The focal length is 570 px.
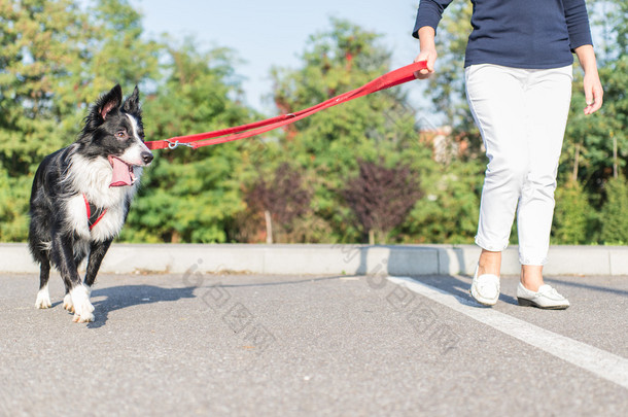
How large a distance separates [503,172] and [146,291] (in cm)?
298

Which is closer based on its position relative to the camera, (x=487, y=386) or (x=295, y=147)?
(x=487, y=386)

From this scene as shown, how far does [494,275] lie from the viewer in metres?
3.55

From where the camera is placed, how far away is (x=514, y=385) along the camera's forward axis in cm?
203

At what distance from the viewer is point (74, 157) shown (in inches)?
144

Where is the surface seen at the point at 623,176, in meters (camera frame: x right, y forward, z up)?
(7.71, 14.10, 0.80)

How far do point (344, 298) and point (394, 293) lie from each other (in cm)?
45

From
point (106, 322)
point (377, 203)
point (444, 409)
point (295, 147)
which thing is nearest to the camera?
point (444, 409)

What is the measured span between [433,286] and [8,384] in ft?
11.9

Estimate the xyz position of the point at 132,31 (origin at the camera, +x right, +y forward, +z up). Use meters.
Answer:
(-5.79, 18.02, 5.64)

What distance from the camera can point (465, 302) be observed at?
400cm

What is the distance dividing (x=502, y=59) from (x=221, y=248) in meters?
3.82

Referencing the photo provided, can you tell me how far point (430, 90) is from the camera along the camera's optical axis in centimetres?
1894

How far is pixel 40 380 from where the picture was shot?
2141mm

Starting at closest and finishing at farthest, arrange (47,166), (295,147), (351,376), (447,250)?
1. (351,376)
2. (47,166)
3. (447,250)
4. (295,147)

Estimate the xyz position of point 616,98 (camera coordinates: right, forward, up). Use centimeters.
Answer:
(759, 1420, 277)

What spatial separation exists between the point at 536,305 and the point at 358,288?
163cm

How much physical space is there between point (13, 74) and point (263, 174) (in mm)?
8479

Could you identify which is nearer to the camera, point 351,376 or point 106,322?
point 351,376

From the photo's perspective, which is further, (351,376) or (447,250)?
(447,250)

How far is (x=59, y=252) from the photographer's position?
345 cm

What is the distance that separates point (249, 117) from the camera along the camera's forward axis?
14.9 m

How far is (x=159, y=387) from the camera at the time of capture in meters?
2.04
